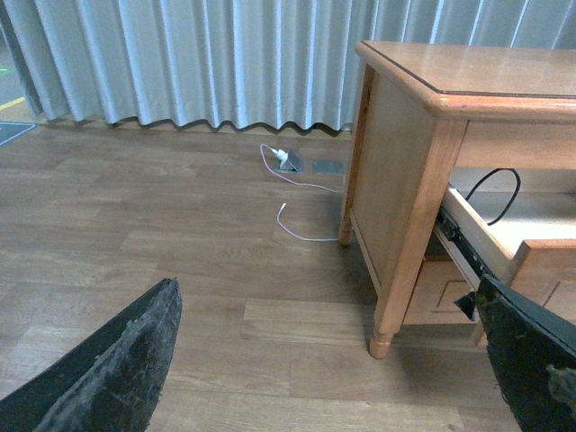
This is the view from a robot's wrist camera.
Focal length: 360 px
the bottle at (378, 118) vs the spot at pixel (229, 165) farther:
not in frame
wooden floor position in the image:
(181, 253)
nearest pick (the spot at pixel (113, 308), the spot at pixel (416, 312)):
spot at pixel (416, 312)
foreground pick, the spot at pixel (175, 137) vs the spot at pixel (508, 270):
spot at pixel (508, 270)
